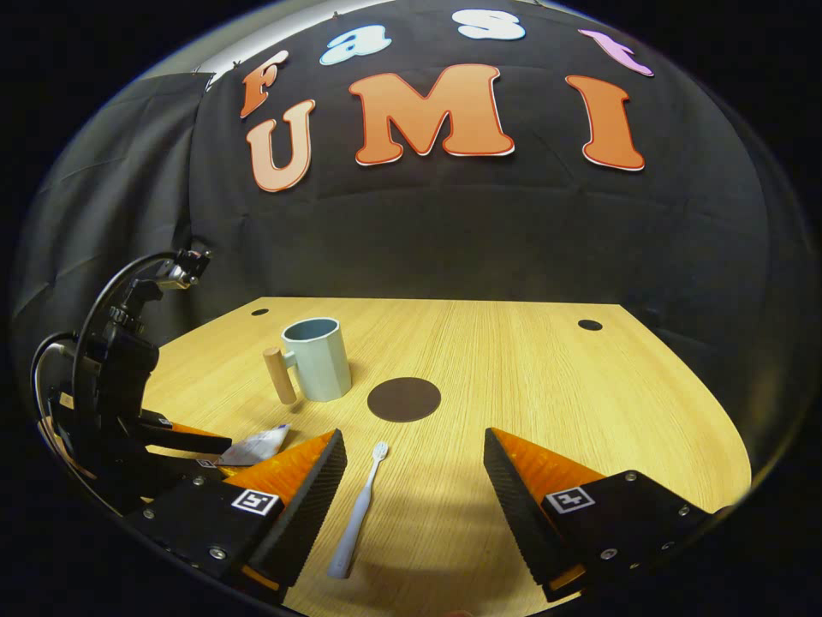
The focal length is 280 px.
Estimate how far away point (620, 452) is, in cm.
17.7
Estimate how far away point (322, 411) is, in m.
0.30
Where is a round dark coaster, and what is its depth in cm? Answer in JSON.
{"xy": [403, 399], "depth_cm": 31.3}
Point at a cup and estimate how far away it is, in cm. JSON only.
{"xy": [316, 356], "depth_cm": 29.1}
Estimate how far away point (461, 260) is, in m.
0.61
